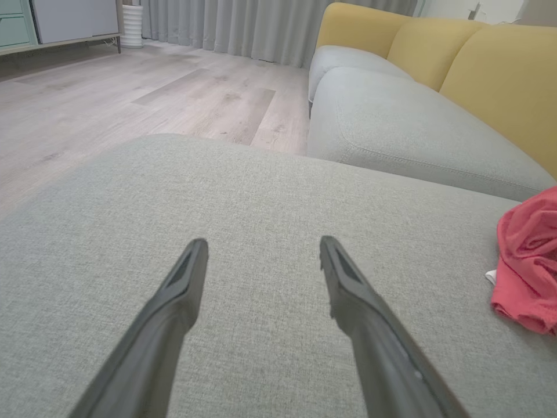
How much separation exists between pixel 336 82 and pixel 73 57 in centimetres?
221.7

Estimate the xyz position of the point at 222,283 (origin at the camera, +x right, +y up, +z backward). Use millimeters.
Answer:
(-43, -56, -212)

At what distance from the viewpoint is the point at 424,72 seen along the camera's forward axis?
5.606 ft

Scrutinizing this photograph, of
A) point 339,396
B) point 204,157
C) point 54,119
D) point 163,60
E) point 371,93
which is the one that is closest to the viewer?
point 339,396

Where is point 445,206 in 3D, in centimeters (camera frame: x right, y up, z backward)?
(21.1, 0.3, -36.8)

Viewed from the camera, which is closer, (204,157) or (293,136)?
(204,157)

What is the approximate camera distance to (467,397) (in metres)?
0.17

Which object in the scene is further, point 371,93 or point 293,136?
point 293,136

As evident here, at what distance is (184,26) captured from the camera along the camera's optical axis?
3.36 metres

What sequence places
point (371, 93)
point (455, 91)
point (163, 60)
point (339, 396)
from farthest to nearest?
point (163, 60) > point (455, 91) > point (371, 93) > point (339, 396)

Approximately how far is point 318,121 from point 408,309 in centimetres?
88.5

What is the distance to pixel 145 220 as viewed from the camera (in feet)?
0.84

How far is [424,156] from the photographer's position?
63.9cm

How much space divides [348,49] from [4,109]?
227.6cm

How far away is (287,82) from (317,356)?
282.7cm

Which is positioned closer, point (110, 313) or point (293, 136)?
point (110, 313)

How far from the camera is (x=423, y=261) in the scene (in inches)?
10.48

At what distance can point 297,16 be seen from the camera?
3.25 meters

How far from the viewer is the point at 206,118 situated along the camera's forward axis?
5.099 ft

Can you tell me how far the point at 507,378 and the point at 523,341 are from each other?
4.2 centimetres

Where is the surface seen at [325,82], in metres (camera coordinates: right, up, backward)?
(0.215, 0.578, -1.334)

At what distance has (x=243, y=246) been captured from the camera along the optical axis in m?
0.25

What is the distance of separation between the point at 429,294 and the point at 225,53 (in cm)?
385.3
